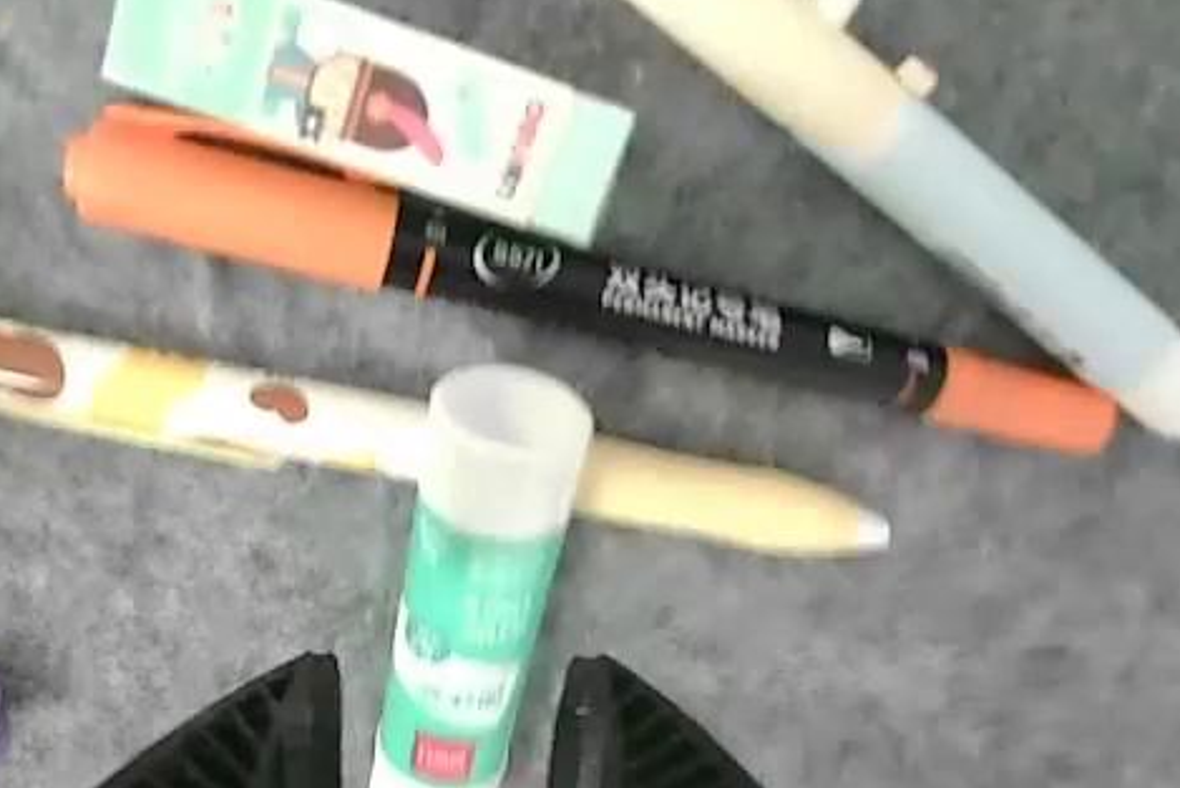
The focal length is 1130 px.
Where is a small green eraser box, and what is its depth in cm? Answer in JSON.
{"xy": [368, 56], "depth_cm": 13.2}
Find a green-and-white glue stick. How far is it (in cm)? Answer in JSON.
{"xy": [471, 623], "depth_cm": 14.8}
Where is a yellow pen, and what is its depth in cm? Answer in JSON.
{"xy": [242, 404], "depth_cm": 15.5}
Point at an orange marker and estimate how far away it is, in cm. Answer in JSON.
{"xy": [617, 283], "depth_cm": 15.0}
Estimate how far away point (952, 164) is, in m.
0.140
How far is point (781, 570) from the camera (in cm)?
17.3
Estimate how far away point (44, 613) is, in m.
0.177
